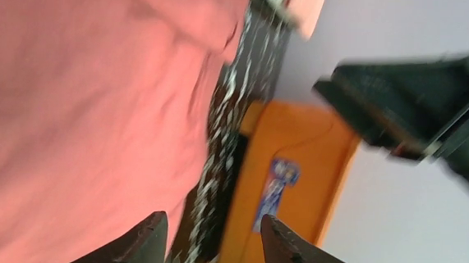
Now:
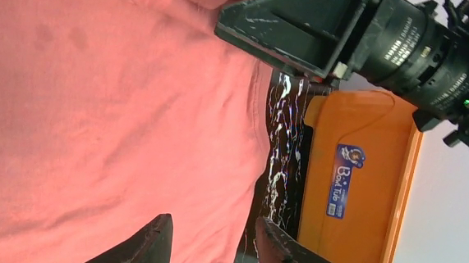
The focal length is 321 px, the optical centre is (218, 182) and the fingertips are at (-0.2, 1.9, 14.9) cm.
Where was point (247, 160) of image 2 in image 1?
[182, 172]
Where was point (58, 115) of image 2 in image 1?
out of view
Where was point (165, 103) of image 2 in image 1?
[89, 99]
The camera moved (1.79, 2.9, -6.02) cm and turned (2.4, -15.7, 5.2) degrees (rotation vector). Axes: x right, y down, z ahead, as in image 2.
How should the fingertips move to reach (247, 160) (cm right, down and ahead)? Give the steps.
In image 1: (182, 172)
Lens distortion: small
With the camera's turn undone = (182, 172) rotated by (-2.4, 15.7, -5.2) degrees = (270, 185)
Parallax in y = 185 - 160 = 25 px
Pixels from centre = 185 - 182 = 3 px
Depth = (focal length × move down - pixels from centre × move ahead) / parallax = (321 × 2.9 - 3 × (-6.02)) / 25 = (930.9 - (-18.06)) / 25 = 948.96 / 25 = 38.0 cm
Right of the camera = (x - centre x) × depth / focal length = (247 - 218) × 38.0 / 321 = 3.4 cm
Down from the camera = (y - centre y) × depth / focal length = (160 - 182) × 38.0 / 321 = -2.6 cm
Offset = (right, down, depth) - fingertips = (3.4, -2.6, 38.0) - (-0.2, 1.9, 14.9) = (3.6, -4.5, 23.1) cm
Between the fingers? no
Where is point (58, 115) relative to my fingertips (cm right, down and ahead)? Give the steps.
In image 1: out of view, so can't triangulate
Depth ≈ 19.7 cm
Right of the camera = (x - centre x) × depth / focal length = (58 - 218) × 19.7 / 321 = -9.8 cm
Down from the camera = (y - centre y) × depth / focal length = (115 - 182) × 19.7 / 321 = -4.1 cm
Offset = (right, down, depth) - fingertips = (-9.8, -4.1, 19.7) - (-0.2, 1.9, 14.9) = (-9.6, -6.0, 4.8) cm
Between the fingers? no
